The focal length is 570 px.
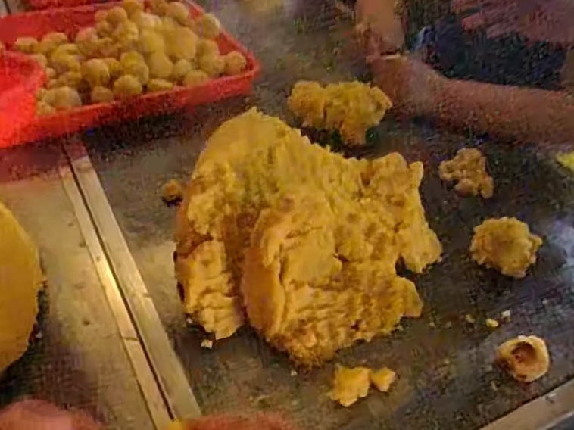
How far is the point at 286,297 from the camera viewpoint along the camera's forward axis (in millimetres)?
513

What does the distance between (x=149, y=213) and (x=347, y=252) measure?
9.20 inches

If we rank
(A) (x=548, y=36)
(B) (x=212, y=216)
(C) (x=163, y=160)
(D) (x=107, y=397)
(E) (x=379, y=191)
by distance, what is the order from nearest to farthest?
(D) (x=107, y=397)
(B) (x=212, y=216)
(E) (x=379, y=191)
(C) (x=163, y=160)
(A) (x=548, y=36)

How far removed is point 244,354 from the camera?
0.513m

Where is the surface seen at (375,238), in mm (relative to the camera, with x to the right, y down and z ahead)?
(92, 25, 589)

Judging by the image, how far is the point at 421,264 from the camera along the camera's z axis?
0.604 m

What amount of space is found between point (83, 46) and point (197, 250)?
480 mm

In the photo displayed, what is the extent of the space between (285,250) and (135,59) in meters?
0.392

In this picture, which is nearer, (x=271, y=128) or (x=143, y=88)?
(x=271, y=128)

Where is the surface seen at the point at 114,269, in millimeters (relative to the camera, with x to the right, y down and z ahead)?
(-175, 56, 575)

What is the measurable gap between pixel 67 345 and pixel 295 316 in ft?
0.676

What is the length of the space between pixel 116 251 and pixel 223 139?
0.166m

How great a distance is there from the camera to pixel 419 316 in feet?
1.814

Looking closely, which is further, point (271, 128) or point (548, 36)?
point (548, 36)

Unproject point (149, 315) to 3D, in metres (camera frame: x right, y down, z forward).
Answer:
(-0.130, 0.095, 0.537)

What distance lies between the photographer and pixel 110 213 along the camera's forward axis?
25.02 inches

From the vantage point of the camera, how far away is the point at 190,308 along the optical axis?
517 millimetres

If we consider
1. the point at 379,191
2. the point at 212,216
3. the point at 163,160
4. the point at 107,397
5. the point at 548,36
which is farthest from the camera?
the point at 548,36

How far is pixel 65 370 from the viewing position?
0.489 meters

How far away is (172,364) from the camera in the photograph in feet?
1.642

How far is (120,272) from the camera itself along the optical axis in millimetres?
573

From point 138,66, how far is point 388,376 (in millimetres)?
508

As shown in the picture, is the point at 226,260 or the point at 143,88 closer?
the point at 226,260
